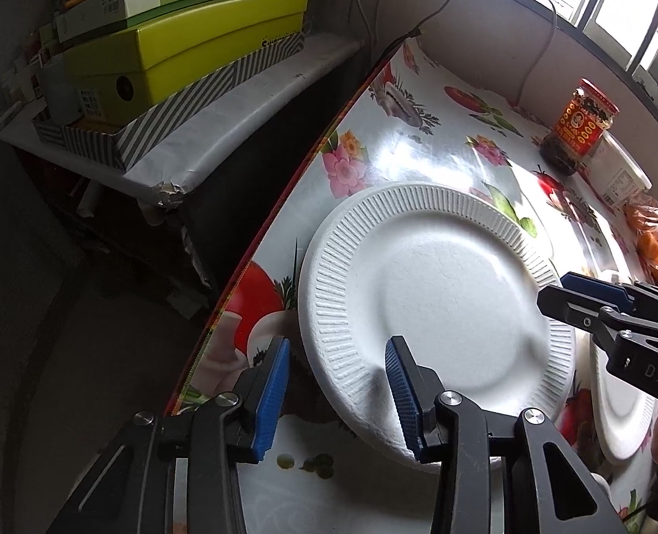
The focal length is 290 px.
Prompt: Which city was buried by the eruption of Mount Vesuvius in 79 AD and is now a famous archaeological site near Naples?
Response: The city was Pompeii.

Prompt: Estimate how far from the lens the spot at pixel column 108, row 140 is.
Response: The spot at pixel column 108, row 140 appears at a camera distance of 152 millimeters.

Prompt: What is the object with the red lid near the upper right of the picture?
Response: It is a jar with a red and yellow label.

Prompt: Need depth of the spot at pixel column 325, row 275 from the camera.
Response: The picture puts the spot at pixel column 325, row 275 at a depth of 135 millimeters.

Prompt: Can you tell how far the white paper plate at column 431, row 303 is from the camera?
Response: In camera coordinates, the white paper plate at column 431, row 303 has a depth of 148 millimeters.

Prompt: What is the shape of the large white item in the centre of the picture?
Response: The large white item is round.

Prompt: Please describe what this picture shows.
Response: The picture shows a large white plate with a ribbed rim on a table covered with a floral and fruit-patterned cloth, with black and blue gripper fingers in the foreground, a jar and other items to the right, and a yellow-green box on a surface at the upper left.

